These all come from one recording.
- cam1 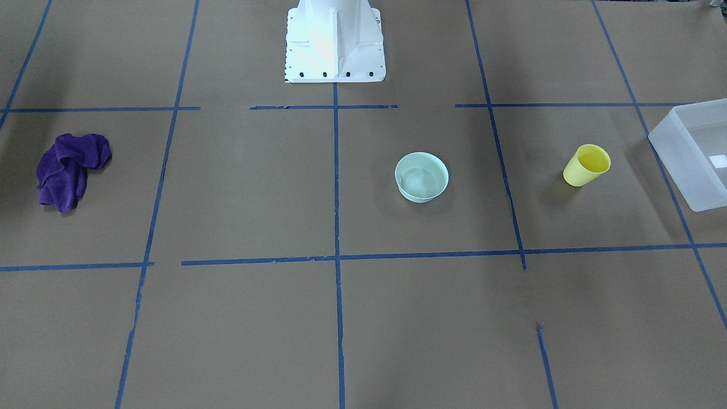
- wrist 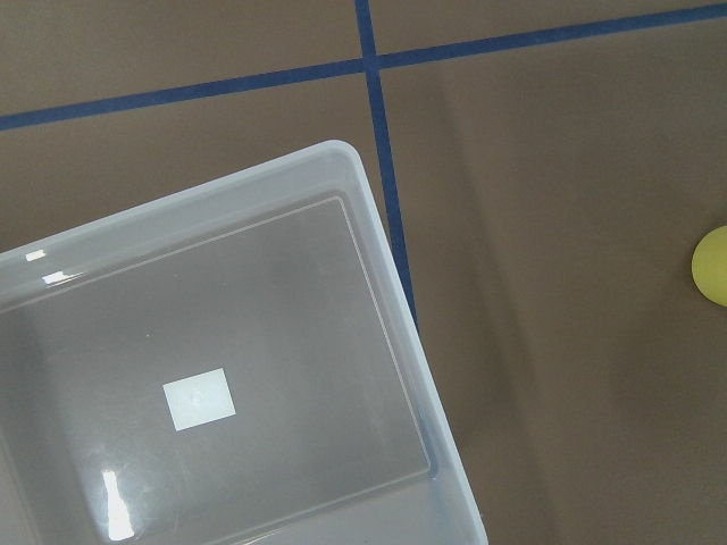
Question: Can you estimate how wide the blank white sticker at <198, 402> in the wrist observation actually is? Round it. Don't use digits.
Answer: two inches

